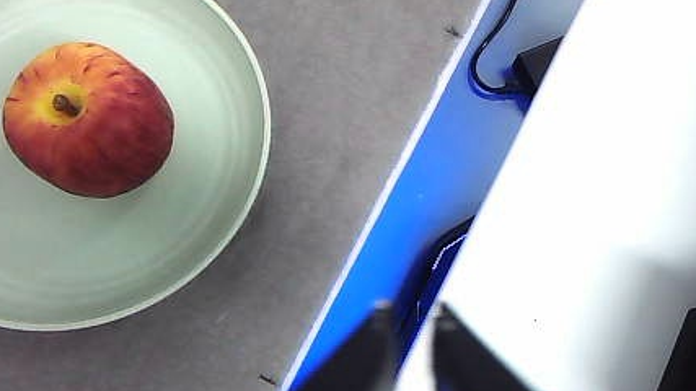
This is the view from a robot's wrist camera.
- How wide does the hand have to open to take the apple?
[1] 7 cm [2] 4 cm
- [1] 7 cm
